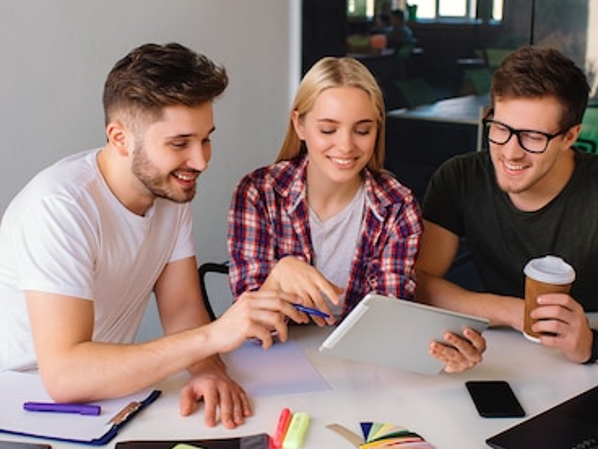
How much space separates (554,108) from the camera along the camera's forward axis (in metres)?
2.26

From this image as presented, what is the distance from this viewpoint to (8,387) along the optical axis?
1803 mm

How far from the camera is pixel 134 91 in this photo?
78.4 inches

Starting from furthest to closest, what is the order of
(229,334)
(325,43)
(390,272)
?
(325,43) → (390,272) → (229,334)

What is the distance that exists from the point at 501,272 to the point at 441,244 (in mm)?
183

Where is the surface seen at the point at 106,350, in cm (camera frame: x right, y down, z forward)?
(-35, 23, 175)

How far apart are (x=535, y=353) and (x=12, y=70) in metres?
2.01

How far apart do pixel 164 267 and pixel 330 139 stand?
49cm

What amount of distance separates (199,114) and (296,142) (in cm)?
41

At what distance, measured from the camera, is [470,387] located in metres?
1.86

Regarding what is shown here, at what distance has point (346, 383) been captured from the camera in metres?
1.89

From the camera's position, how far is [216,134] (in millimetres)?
4010

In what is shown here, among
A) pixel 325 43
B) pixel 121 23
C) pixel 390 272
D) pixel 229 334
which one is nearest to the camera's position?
pixel 229 334

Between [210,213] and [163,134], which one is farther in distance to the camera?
[210,213]

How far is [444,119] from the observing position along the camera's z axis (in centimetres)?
414

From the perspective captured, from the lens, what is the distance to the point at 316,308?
5.86ft

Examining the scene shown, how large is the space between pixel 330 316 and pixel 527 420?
399mm

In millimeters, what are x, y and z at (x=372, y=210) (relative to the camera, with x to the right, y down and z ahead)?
(175, -33, 2276)

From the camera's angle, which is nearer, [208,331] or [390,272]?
[208,331]

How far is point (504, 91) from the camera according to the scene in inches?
90.8

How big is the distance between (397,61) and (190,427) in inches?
111

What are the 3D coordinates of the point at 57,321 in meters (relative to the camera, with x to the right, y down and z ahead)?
(-0.45, 0.18, 1.77)
